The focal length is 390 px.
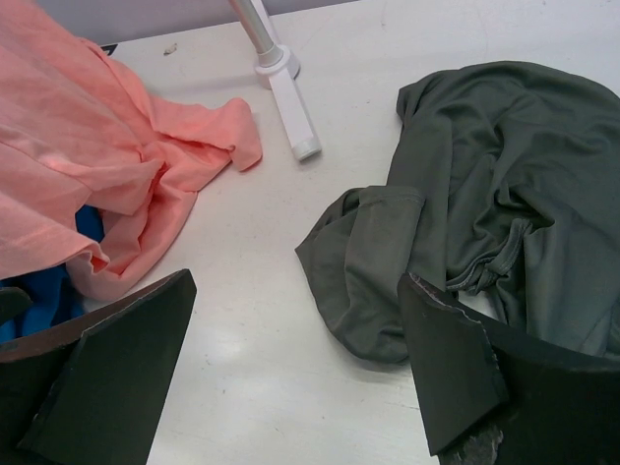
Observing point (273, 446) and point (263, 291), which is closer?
point (273, 446)

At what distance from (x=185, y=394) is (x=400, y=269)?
0.232 metres

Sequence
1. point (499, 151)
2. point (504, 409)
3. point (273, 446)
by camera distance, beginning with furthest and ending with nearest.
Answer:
1. point (499, 151)
2. point (273, 446)
3. point (504, 409)

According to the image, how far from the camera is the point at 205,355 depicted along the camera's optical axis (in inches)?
14.54

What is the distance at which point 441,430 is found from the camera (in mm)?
104

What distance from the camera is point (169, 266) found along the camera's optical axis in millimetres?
439

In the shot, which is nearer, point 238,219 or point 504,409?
point 504,409

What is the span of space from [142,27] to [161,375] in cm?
79.8

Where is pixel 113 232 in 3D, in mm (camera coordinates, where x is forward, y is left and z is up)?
(447, 229, 0)

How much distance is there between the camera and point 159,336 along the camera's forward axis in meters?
0.120

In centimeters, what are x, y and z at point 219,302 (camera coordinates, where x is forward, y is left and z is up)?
(39.4, 9.2, -7.2)

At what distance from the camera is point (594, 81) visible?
0.382 meters

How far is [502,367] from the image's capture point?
7.3cm

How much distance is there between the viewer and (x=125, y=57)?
72.9cm

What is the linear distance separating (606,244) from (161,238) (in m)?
0.424

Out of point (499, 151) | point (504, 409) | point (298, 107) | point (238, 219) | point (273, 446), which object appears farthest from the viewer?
point (298, 107)

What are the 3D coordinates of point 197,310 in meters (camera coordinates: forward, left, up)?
(0.398, 0.117, -0.081)

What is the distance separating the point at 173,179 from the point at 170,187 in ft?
0.033

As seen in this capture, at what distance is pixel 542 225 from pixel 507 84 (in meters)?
0.156

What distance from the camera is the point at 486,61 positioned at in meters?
0.440

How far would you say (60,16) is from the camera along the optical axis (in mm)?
757

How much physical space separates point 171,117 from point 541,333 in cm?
51.2

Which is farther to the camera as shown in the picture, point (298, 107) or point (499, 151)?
point (298, 107)
